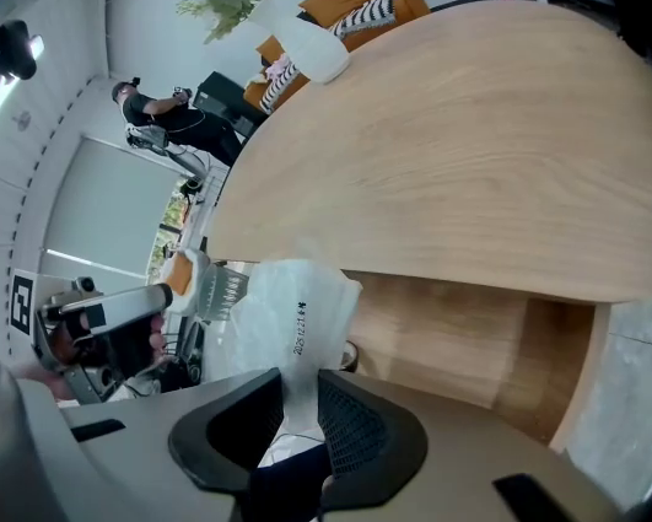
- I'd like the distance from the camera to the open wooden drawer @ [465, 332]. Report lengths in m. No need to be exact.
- Roughly 0.17 metres from the viewpoint.
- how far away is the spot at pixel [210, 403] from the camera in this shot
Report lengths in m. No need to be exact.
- The spot at pixel [210, 403] sits about 0.05 metres away.
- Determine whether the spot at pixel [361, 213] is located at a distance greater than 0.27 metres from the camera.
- No.
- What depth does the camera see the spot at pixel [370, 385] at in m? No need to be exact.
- 0.08 metres.
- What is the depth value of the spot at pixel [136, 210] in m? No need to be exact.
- Around 1.87 metres.
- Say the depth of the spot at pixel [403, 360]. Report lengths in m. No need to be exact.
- Maybe 0.20 metres.
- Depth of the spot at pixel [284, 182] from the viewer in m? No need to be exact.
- Maybe 0.28 metres.
